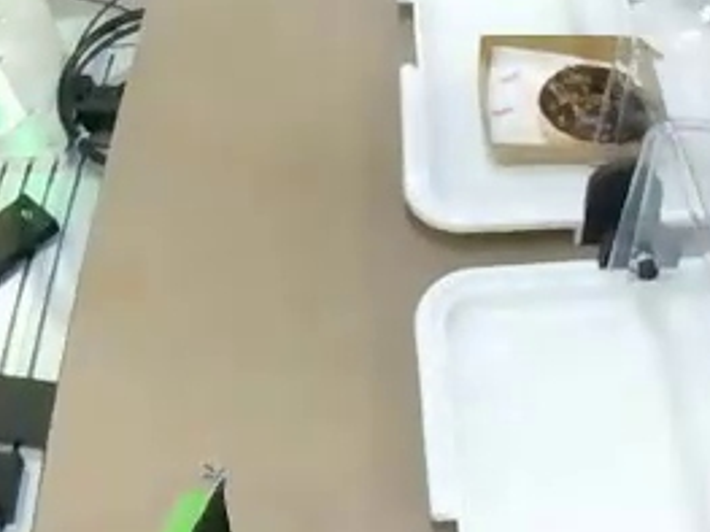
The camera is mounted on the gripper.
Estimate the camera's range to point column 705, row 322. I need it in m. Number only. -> 0.635
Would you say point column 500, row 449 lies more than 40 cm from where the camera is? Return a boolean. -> true
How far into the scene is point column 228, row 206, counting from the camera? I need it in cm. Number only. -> 74.3
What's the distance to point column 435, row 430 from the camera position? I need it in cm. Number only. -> 58.0
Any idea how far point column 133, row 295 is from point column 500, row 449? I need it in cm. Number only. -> 28.5
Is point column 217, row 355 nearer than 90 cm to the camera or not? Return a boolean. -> true
